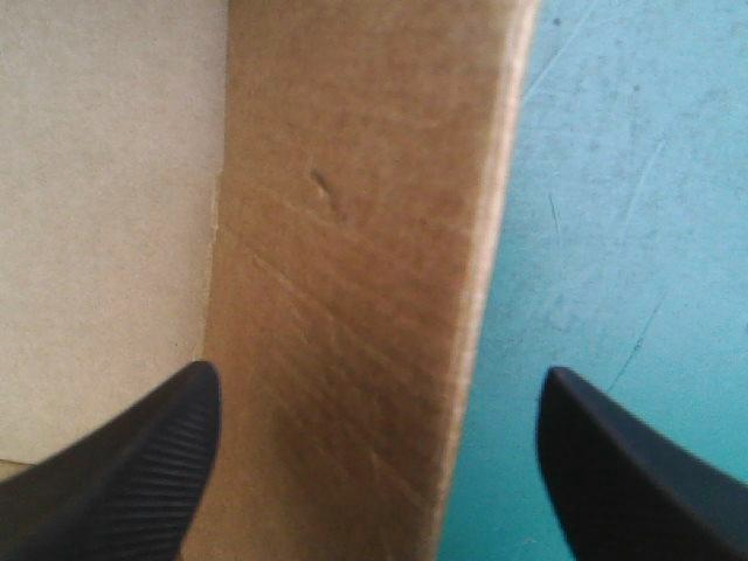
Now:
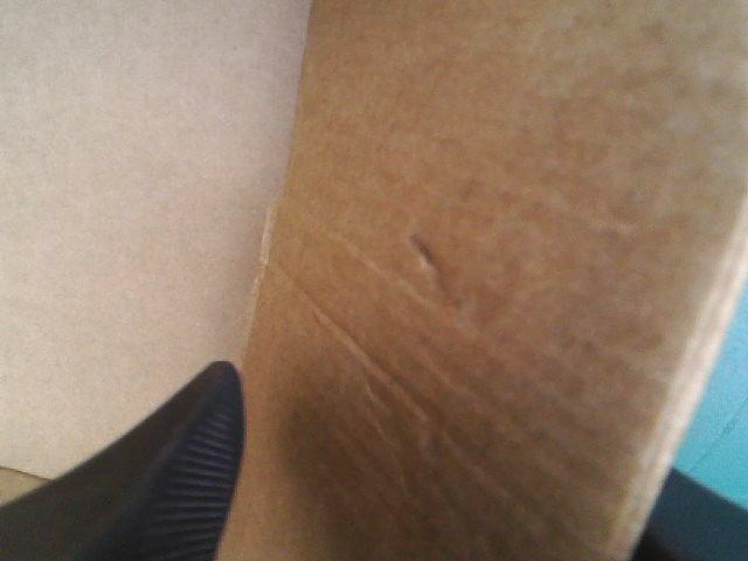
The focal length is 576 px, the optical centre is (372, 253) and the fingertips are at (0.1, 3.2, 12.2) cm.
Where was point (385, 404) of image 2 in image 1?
[306, 318]
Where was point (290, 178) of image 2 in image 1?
[227, 147]
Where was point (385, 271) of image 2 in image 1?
[297, 207]
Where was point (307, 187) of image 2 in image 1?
[239, 152]
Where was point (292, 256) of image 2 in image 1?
[234, 215]
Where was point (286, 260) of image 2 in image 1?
[231, 220]
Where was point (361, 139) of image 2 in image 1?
[270, 99]
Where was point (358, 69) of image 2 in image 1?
[263, 40]
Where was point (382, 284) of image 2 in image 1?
[296, 218]
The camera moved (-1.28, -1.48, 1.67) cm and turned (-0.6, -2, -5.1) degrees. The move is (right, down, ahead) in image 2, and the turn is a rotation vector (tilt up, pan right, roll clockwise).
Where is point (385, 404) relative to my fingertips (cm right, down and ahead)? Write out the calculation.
In image 1: (306, 318)
Lens distortion: small
Without the rotation = (306, 318) rotated by (0.6, 2, 5.1) degrees = (321, 306)
Parallax in y = 306 - 404 = -98 px
Pixels from centre = 306 - 253 = 53 px
Depth = (focal length × move down - pixels from centre × move ahead) / parallax = (576 × (-1.48) - 53 × 1.67) / (-98) = (-852.48 - 88.51) / (-98) = -940.99 / (-98) = 9.6 cm
Right of the camera = (x - centre x) × depth / focal length = (385 - 372) × 9.6 / 576 = 0.2 cm
Down from the camera = (y - centre y) × depth / focal length = (404 - 253) × 9.6 / 576 = 2.5 cm
From the fingertips = (right, down, depth) - fingertips = (0.2, 2.5, 9.6) - (0.1, 3.2, 12.2) = (0.1, -0.7, -2.6) cm
Would closing now pinch that exact spot? maybe
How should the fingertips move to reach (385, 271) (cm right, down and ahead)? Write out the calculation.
In image 1: (297, 207)
Lens distortion: small
Without the rotation = (297, 207) rotated by (0.6, 2, 5.1) degrees = (322, 196)
Parallax in y = 196 - 271 = -75 px
Pixels from centre = 196 - 253 = -57 px
Depth = (focal length × move down - pixels from centre × move ahead) / parallax = (576 × (-1.48) - (-57) × 1.67) / (-75) = (-852.48 - (-95.19)) / (-75) = -757.29 / (-75) = 10.1 cm
Right of the camera = (x - centre x) × depth / focal length = (385 - 372) × 10.1 / 576 = 0.2 cm
Down from the camera = (y - centre y) × depth / focal length = (271 - 253) × 10.1 / 576 = 0.3 cm
From the fingertips = (right, down, depth) - fingertips = (0.2, 0.3, 10.1) - (0.1, 3.2, 12.2) = (0.1, -2.9, -2.1) cm
Would closing now pinch that exact spot? no
